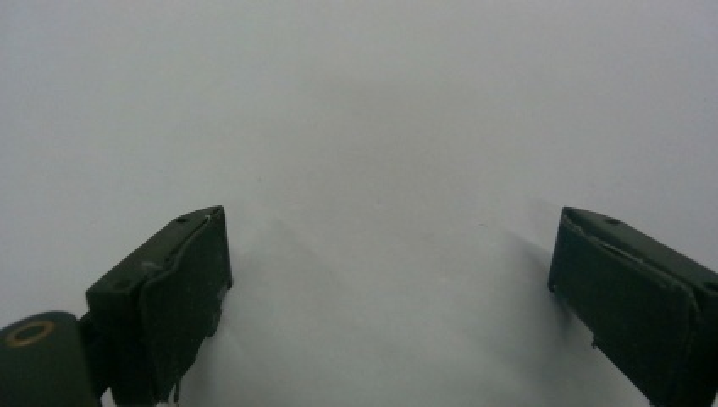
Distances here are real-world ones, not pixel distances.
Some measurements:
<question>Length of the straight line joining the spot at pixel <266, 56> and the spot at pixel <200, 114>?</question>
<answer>About 3.6 centimeters</answer>
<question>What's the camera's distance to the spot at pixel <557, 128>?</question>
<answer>About 13.1 centimeters</answer>
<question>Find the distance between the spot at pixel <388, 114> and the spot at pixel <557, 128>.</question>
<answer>About 6.1 centimeters</answer>
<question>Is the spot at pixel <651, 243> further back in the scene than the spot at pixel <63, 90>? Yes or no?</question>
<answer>No</answer>
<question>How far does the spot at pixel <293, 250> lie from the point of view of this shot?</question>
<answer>About 11.0 centimeters</answer>
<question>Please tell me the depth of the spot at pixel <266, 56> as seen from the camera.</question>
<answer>About 14.7 centimeters</answer>
